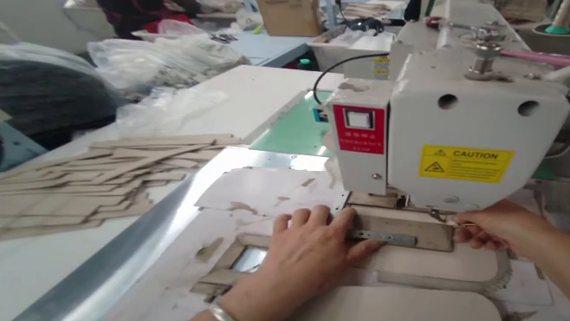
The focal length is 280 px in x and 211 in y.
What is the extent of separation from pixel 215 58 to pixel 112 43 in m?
0.347

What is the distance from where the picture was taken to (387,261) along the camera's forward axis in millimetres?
294

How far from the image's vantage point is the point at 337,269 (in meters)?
0.269

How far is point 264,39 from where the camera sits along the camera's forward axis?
68.45 inches

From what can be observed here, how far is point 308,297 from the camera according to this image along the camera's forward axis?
0.816ft

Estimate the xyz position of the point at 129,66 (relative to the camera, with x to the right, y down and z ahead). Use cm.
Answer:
(-40.7, -35.7, 102.2)

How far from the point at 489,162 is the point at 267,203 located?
0.323 meters

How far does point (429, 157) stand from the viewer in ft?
0.593

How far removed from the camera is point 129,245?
1.565 feet

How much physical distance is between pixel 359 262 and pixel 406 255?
0.056 metres

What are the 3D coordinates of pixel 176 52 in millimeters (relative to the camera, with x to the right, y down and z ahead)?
(-315, -458, 1093)

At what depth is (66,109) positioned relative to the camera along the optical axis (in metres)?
0.902

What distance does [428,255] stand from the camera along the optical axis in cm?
28.2

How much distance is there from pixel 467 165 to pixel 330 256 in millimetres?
180

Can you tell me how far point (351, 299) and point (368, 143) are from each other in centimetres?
19.9

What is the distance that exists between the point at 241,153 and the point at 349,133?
38.9 cm

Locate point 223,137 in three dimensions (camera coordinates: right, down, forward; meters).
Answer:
(-0.115, -0.061, 0.663)

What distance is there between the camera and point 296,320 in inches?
9.93
